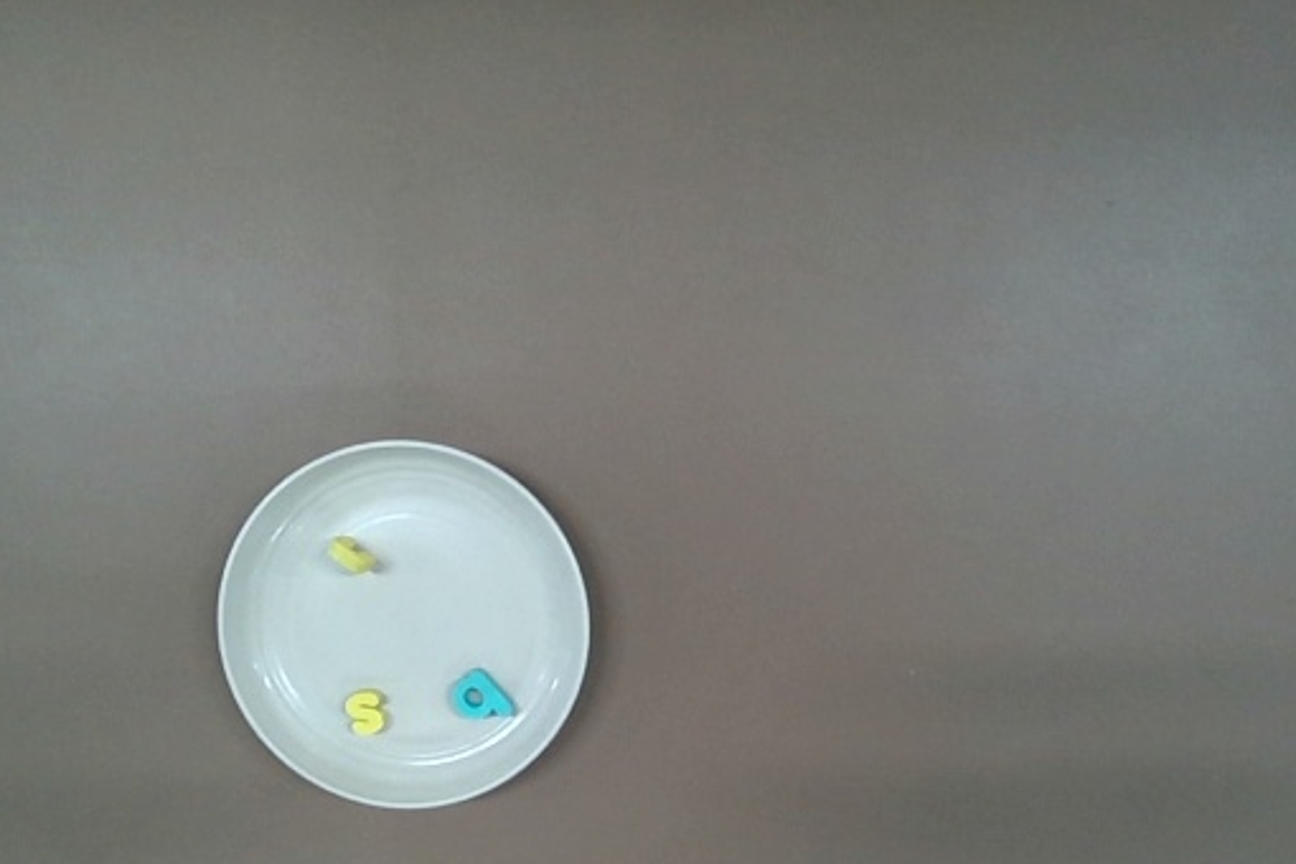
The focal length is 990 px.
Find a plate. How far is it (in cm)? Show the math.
Pixel: (463, 628)
Opposite edges: (219, 623), (588, 623)
Apparent size = 588 - 219 = 369 px
Physical size ≈ 19.9 cm
Depth = focal length × physical size / apparent size = 990 × 19.9 / 369 = 53.4 cm
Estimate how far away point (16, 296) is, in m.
0.532
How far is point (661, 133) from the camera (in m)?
0.507
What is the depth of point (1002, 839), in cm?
54.7
